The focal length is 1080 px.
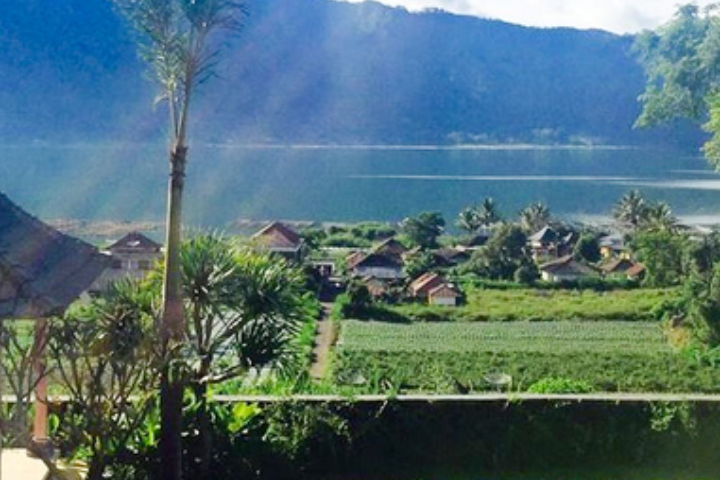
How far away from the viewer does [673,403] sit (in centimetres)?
1183

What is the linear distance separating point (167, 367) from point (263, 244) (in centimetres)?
358

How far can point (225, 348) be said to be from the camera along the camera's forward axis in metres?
9.69

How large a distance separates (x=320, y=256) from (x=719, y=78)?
60.4 metres

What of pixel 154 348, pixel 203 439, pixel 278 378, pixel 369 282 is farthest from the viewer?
pixel 369 282

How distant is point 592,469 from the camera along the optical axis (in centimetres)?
1152

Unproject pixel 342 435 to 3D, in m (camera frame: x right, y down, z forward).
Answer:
(-0.18, 1.99, 11.14)

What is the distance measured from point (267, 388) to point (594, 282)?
5898 cm

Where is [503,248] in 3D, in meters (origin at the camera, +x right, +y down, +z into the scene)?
(10.08, 0.56, 77.45)

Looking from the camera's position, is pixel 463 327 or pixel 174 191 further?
pixel 463 327

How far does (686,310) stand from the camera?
50313mm

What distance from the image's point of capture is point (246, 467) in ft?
34.3

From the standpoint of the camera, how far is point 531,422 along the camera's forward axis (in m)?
11.6

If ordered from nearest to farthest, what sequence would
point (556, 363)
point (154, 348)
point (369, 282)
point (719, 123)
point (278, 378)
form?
point (154, 348), point (278, 378), point (719, 123), point (556, 363), point (369, 282)

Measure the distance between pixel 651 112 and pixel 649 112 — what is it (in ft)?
0.21

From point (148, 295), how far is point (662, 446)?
5.80 metres

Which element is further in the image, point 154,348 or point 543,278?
point 543,278

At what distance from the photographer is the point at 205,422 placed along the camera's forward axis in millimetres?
9437

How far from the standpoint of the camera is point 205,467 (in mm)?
9674

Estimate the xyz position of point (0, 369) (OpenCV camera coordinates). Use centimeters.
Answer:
(-255, 92, 756)

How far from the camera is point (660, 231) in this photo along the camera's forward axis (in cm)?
6331

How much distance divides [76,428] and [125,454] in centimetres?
65

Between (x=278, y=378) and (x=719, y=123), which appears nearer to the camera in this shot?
(x=278, y=378)
